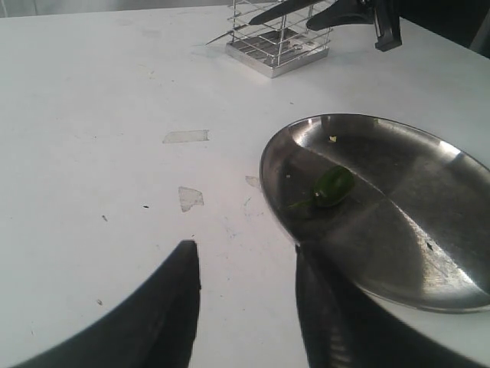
Looking at the image, does the green vegetable sit to the right of the end effector?
yes

Would a 3 inches advance of the TCP along its approach vector fall short of the shiny steel plate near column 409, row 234?
yes

For alignment with the shiny steel plate, what lateral step should the arm take in inches?
right 5.7 inches

Still short of the green vegetable after the jaws advance 10 inches straight ahead?
no

